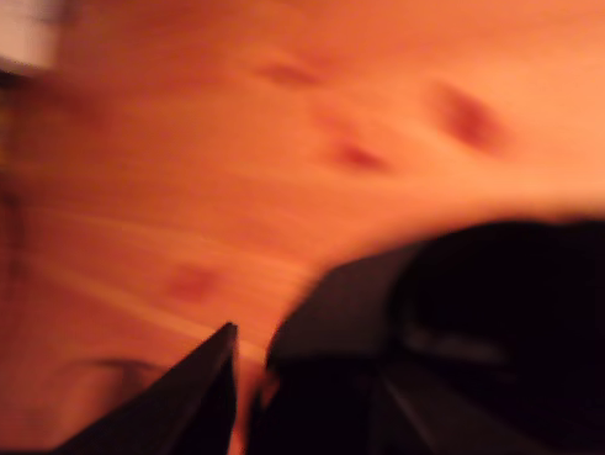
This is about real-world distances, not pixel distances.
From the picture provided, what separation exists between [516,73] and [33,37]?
552 mm

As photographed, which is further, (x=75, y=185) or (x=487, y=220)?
(x=75, y=185)

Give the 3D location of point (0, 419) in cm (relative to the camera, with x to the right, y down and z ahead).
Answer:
(-27.2, 17.4, 50.4)

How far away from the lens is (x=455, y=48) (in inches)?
9.04

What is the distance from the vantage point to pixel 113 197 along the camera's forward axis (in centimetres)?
42.5

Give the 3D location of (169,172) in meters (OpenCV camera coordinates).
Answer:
(-0.090, -0.037, 0.375)

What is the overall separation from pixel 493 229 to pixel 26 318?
17.23 inches

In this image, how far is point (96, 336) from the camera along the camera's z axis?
407mm

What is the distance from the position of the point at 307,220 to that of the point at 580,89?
13.1 centimetres

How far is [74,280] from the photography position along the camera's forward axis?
44.7cm

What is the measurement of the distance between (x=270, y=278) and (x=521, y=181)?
0.439 feet

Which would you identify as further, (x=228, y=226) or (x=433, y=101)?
(x=228, y=226)

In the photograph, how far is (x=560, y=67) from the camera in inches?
7.87

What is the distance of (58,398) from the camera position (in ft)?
1.423

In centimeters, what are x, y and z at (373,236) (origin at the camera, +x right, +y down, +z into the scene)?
(3.1, 0.4, 24.7)

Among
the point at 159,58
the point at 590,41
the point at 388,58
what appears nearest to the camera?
the point at 590,41

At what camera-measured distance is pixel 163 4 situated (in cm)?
41.8

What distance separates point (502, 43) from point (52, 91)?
18.34 inches

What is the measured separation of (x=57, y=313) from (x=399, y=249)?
335mm

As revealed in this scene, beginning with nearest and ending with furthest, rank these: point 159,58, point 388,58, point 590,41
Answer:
point 590,41, point 388,58, point 159,58

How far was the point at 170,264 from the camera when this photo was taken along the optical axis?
356 mm

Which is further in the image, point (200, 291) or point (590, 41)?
point (200, 291)

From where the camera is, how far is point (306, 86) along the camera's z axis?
29.1 centimetres
